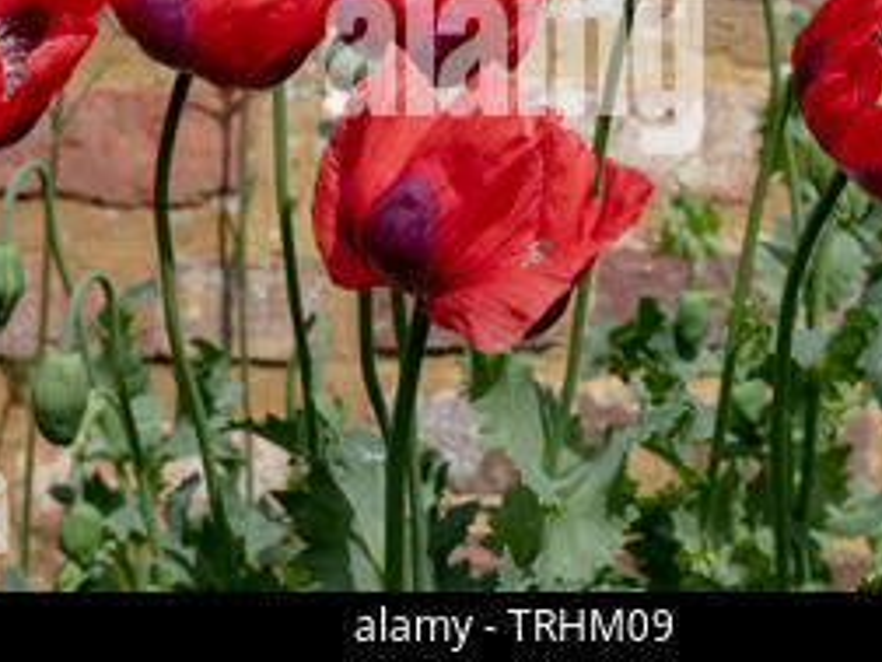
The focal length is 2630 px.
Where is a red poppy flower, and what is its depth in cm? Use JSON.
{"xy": [467, 204], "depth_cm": 78.6}
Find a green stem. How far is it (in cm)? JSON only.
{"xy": [750, 225], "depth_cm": 109.8}
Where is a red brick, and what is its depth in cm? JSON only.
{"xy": [82, 159], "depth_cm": 143.7}
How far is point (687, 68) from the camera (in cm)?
145.4
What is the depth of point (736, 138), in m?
1.443
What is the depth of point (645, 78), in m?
1.458
